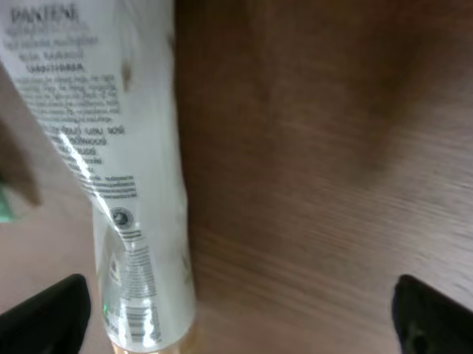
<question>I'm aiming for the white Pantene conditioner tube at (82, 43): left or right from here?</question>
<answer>left</answer>
